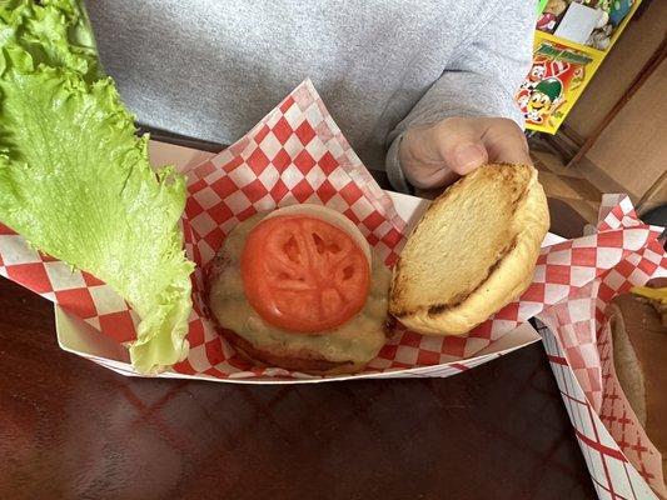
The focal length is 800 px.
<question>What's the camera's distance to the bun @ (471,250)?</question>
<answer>Approximately 48.2 centimeters.</answer>
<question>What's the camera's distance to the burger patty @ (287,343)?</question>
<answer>Approximately 45.9 centimeters.</answer>
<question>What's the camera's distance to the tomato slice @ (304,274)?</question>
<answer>Approximately 46.9 centimeters.</answer>
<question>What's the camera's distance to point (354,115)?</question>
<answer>Approximately 61.5 centimeters.</answer>
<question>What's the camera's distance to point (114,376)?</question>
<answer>Approximately 41.8 centimeters.</answer>
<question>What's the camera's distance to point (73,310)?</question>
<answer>Approximately 40.9 centimeters.</answer>
